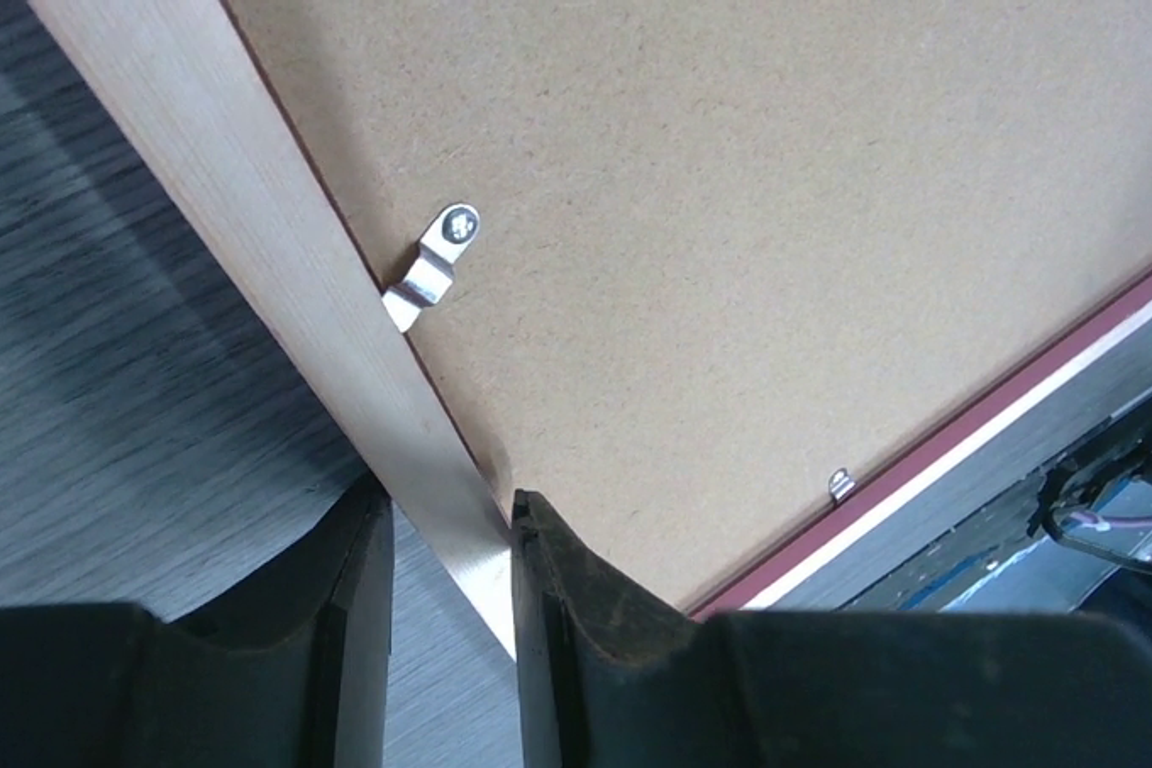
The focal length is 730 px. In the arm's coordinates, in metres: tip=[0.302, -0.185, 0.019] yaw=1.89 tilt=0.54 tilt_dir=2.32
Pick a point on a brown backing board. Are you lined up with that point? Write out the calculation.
Brown backing board: at (812, 195)
Going straight down, the gripper lands at: (455, 498)
Offset right in the picture ≈ 0.083 m
Offset up in the picture ≈ 0.050 m
Picture right, in the arm's axes = (cos(yaw), sin(yaw)) = (cos(1.89), sin(1.89)) = (-0.314, 0.949)
Picture up, in the arm's axes = (-sin(yaw), cos(yaw)) = (-0.949, -0.314)
Move = offset right · picture right + offset up · picture up = 0.083 · (-0.314, 0.949) + 0.050 · (-0.949, -0.314) = (-0.074, 0.063) m
Goal = tip + move = (0.302, -0.185) + (-0.074, 0.063) = (0.228, -0.122) m
Length of the move = √((-0.074)² + 0.063²) = 0.097 m
Lined up (within 0.02 m)? 0.097 ≥ 0.02, so no
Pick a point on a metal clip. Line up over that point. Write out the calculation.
Metal clip: at (448, 236)
Going straight down, the gripper lands at: (455, 498)
Offset right in the picture ≈ 0.000 m
Offset up in the picture ≈ 0.056 m
Picture right, in the arm's axes = (cos(yaw), sin(yaw)) = (cos(1.89), sin(1.89)) = (-0.314, 0.949)
Picture up, in the arm's axes = (-sin(yaw), cos(yaw)) = (-0.949, -0.314)
Move = offset right · picture right + offset up · picture up = 0.000 · (-0.314, 0.949) + 0.056 · (-0.949, -0.314) = (-0.053, -0.018) m
Goal = tip + move = (0.302, -0.185) + (-0.053, -0.018) = (0.249, -0.203) m
Length of the move = √((-0.053)² + (-0.018)²) = 0.056 m
Already lined up (within 0.02 m)? 0.056 ≥ 0.02, so no
